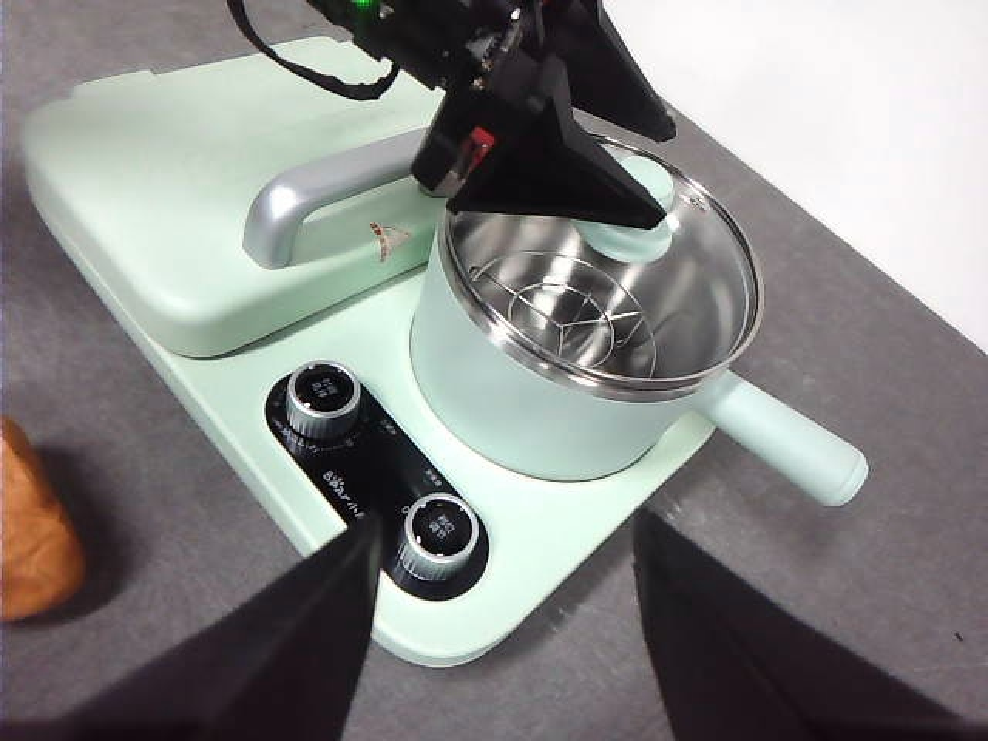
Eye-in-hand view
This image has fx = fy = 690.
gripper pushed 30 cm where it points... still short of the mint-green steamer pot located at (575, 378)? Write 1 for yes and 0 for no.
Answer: 0
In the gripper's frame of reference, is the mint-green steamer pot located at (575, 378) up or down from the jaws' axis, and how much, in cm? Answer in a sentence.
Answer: Move 3.5 cm down.
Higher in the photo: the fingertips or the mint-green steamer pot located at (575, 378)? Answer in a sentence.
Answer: In the photo, the mint-green steamer pot located at (575, 378) appears higher than the fingertips.
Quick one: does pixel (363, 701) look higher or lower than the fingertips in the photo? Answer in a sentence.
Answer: Pixel (363, 701) is lower in the photo.
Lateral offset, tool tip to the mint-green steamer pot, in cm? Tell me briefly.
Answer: Best guess: 2.8 cm right.
